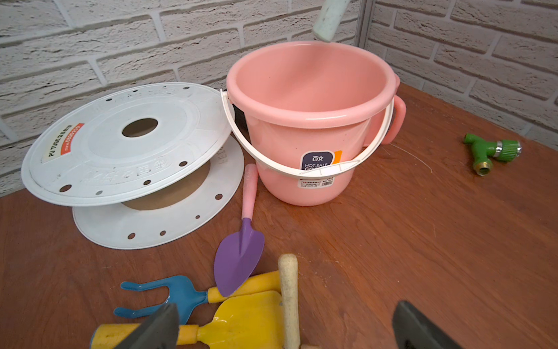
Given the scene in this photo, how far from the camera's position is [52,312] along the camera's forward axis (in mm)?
287

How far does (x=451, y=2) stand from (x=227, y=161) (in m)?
0.61

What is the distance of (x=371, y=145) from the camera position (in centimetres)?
29.4

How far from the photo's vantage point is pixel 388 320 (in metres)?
0.26

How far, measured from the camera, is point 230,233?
34.6cm

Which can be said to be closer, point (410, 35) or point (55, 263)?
point (55, 263)

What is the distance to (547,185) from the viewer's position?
0.38 meters

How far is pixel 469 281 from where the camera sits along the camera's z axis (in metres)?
0.28

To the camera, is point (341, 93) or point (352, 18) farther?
point (352, 18)

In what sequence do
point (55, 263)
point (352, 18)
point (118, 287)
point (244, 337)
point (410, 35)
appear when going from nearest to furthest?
point (244, 337) → point (118, 287) → point (55, 263) → point (410, 35) → point (352, 18)

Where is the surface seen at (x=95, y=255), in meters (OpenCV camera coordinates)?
(-0.266, 0.111, 0.334)

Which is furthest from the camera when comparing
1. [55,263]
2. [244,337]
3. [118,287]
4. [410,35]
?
[410,35]

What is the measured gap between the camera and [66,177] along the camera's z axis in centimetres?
30.0

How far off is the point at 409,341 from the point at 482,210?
391 mm

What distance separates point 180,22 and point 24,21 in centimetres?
22.2

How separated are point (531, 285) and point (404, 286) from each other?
164mm

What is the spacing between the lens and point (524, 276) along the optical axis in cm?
28.4

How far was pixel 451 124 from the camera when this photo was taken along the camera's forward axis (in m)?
0.50

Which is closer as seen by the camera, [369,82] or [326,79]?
[369,82]

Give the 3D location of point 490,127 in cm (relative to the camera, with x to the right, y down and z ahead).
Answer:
(46.7, -9.6, 48.4)

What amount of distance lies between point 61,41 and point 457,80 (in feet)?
2.70

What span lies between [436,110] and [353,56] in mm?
335

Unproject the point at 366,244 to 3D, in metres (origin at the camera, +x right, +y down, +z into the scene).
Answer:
(0.129, 0.097, 0.323)
